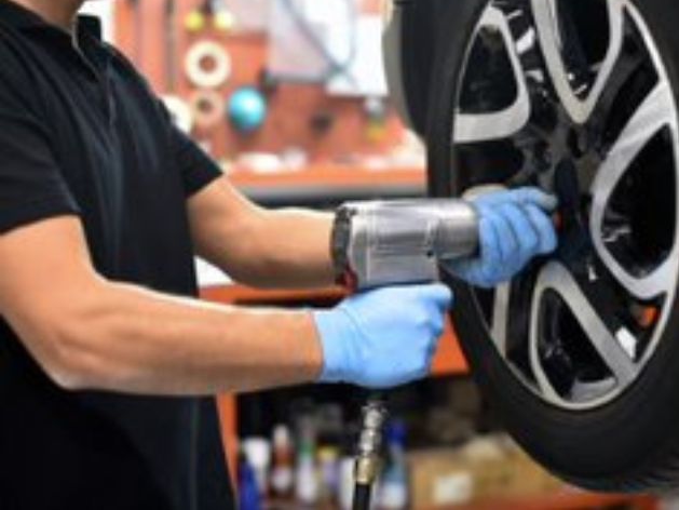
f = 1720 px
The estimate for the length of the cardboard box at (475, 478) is 0.37 m.
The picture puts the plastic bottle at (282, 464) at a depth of 4.18 m.
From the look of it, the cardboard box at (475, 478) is 4.30 m from the camera.
